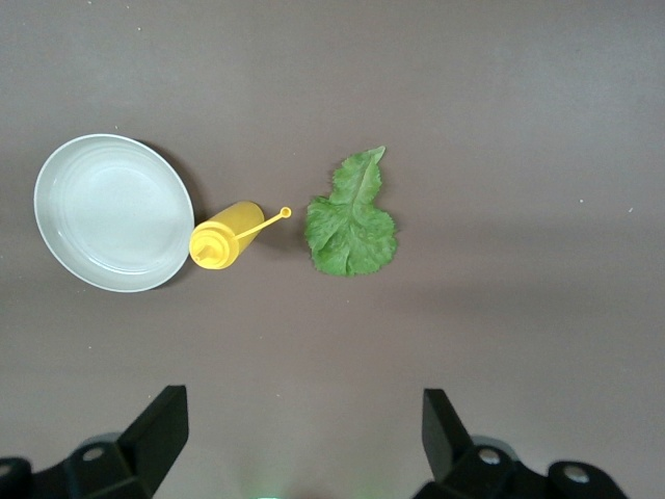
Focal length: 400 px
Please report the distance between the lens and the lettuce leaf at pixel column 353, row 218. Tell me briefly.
49.6 centimetres.
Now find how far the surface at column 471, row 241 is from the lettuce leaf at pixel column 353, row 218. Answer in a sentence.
I get 15.6 centimetres.
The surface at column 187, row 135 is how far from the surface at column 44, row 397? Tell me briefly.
Straight line: 45.7 centimetres.
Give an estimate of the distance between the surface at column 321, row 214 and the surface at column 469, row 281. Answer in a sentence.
It's about 21.5 centimetres.
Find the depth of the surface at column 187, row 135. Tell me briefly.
Close to 48.9 centimetres.
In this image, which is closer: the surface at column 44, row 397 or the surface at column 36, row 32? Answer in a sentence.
The nearer one is the surface at column 36, row 32.
